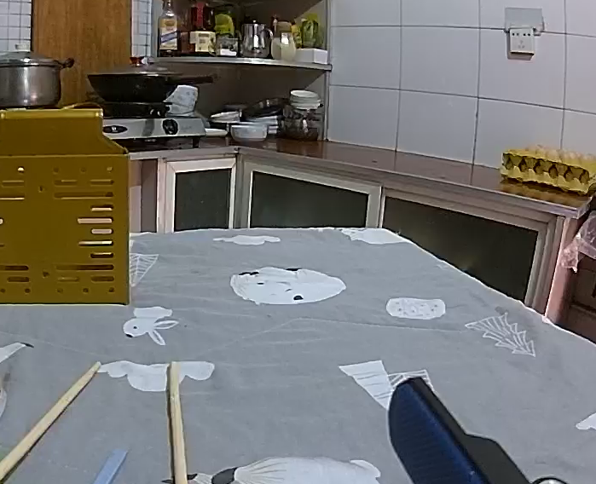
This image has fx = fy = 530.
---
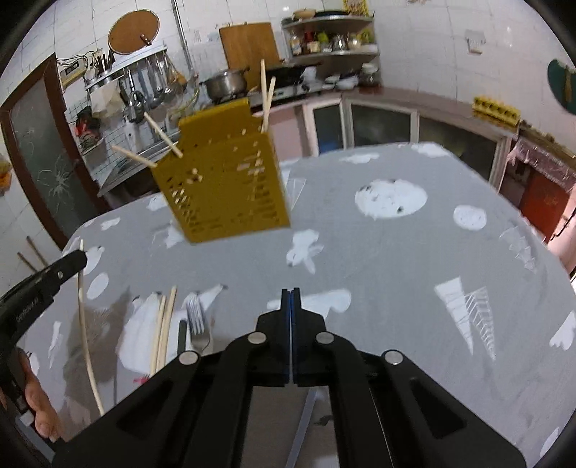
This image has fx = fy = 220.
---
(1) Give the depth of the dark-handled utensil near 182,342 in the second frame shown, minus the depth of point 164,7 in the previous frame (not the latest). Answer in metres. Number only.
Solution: -1.81
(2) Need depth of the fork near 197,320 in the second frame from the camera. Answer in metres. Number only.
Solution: 0.21
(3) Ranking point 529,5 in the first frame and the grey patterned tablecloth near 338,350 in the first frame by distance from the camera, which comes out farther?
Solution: point 529,5 in the first frame
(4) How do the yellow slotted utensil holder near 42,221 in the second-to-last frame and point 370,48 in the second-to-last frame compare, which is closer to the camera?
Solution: yellow slotted utensil holder near 42,221 in the second-to-last frame
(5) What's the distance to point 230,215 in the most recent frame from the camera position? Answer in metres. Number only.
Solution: 0.28
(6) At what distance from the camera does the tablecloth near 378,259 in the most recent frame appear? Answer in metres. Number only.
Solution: 0.22
